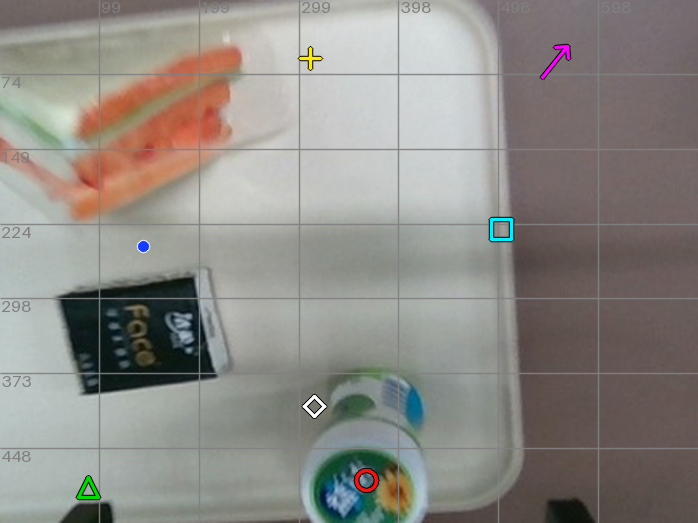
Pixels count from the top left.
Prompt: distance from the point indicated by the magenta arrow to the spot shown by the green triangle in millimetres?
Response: The distance is about 351 millimetres.

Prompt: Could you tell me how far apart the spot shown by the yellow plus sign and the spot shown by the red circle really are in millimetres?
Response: Just about 197 millimetres.

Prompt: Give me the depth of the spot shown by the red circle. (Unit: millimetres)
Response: 308 millimetres from the camera.

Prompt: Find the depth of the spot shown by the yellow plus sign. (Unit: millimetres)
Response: The camera is 353 millimetres from the spot shown by the yellow plus sign.

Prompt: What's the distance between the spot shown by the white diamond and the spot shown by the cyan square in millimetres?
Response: It comes to 137 millimetres.

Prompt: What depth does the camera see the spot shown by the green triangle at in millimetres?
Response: 424 millimetres, roughly.

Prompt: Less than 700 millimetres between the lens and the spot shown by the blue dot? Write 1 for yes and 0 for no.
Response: 1

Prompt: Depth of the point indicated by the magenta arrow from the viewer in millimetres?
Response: It's about 341 millimetres away.

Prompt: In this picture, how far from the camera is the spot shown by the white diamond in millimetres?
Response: Roughly 397 millimetres from the viewpoint.

